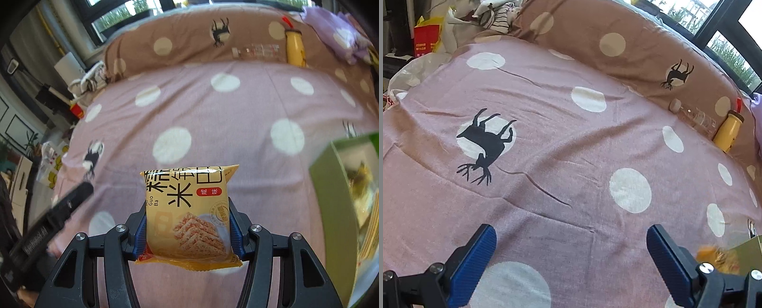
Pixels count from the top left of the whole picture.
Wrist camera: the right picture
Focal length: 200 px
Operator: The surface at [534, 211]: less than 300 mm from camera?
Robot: Yep.
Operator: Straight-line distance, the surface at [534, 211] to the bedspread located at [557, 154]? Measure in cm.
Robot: Roughly 7.6 cm.
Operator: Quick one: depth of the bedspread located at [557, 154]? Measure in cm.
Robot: Roughly 23.2 cm.
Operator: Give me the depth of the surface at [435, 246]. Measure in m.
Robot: Roughly 0.121 m.
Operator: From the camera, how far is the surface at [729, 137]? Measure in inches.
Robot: Roughly 18.4 in.
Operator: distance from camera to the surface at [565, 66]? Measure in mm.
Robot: Roughly 382 mm.
